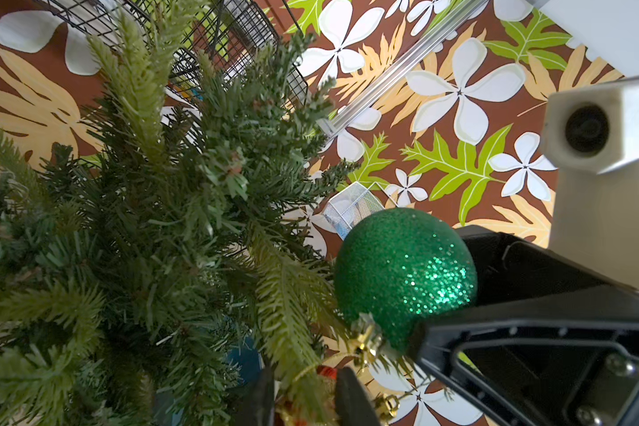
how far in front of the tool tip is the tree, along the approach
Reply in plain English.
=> The fingertips would come level with the tree after a forward move of 6 cm.
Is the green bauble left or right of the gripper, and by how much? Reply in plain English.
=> In the left-right direction, the green bauble is displaced from the claw by 4 cm right.
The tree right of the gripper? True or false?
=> False
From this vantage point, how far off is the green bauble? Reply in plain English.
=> The camera sees the green bauble at a depth of 11 cm.
